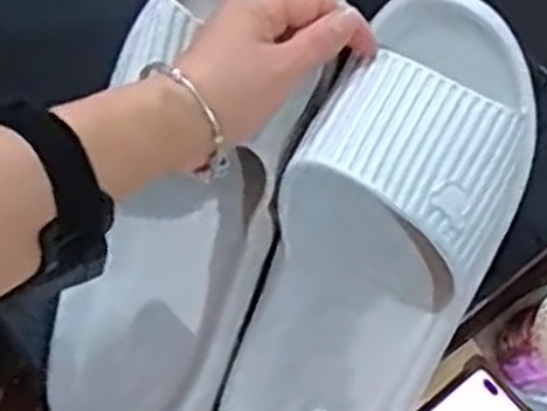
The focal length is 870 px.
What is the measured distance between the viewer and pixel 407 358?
440 millimetres

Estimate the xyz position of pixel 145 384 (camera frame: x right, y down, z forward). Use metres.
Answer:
(-0.065, 0.092, 0.451)

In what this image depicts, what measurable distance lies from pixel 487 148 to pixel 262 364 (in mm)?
161

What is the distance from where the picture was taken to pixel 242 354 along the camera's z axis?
45.0 cm

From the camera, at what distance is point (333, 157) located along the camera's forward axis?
41.7cm

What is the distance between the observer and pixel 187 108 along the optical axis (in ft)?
1.313

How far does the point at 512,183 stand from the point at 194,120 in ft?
0.557

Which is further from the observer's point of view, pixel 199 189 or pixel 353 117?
pixel 199 189

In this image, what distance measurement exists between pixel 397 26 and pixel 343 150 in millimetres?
107

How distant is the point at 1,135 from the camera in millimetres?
349

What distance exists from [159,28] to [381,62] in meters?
0.129

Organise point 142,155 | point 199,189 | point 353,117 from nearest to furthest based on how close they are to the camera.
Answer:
point 142,155 → point 353,117 → point 199,189

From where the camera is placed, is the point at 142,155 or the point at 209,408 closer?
the point at 142,155

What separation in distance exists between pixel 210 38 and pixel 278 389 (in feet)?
0.582

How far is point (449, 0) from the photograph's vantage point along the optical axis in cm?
47.9

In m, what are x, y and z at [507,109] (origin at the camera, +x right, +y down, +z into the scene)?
(0.124, -0.051, 0.457)

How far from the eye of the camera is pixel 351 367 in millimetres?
451

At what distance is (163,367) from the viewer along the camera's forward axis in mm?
454

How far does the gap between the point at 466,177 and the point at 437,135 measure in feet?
0.085

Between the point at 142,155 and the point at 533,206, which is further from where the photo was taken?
the point at 533,206

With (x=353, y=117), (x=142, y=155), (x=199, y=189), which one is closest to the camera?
(x=142, y=155)

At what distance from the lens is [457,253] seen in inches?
16.59

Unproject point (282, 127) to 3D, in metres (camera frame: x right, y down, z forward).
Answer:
(0.005, -0.039, 0.446)
